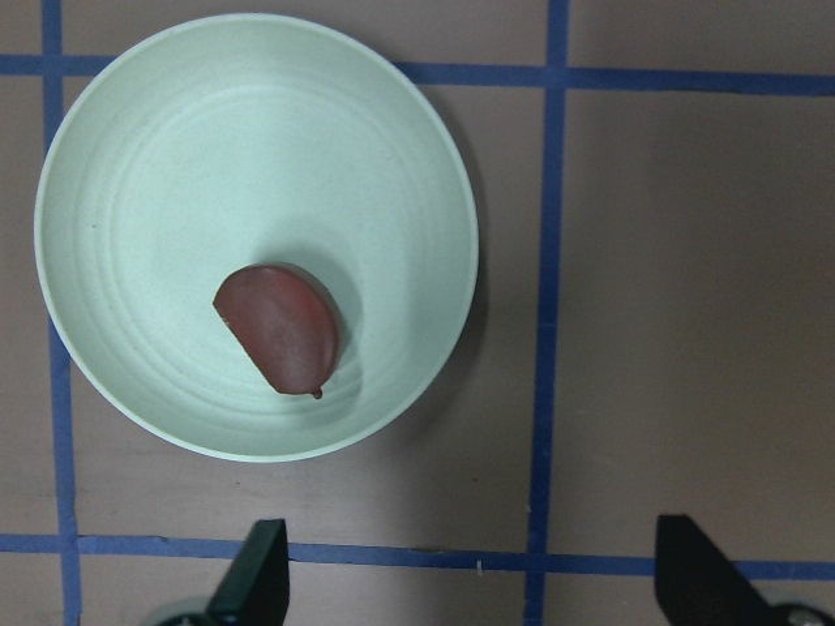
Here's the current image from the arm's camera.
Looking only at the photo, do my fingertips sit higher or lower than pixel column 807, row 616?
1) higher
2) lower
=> 1)
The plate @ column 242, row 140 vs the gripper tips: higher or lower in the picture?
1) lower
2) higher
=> 2)
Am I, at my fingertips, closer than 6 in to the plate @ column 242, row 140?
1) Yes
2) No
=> 2)
